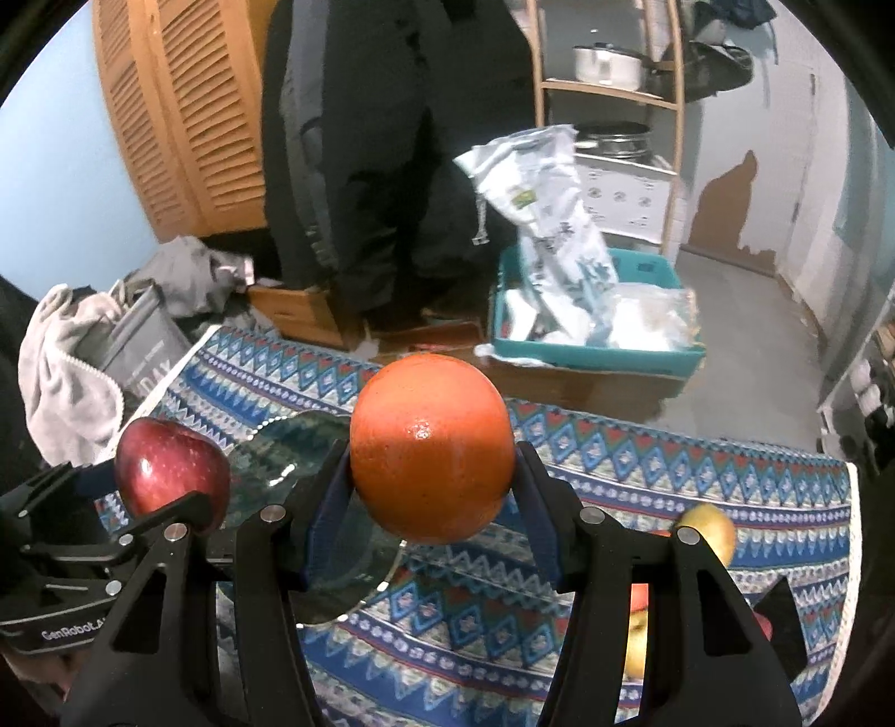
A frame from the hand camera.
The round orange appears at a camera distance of 3.6 inches.
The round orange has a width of 2.0 inches.
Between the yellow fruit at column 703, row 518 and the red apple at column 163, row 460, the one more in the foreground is the red apple.
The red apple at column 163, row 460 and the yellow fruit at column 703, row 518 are 15.9 inches apart.
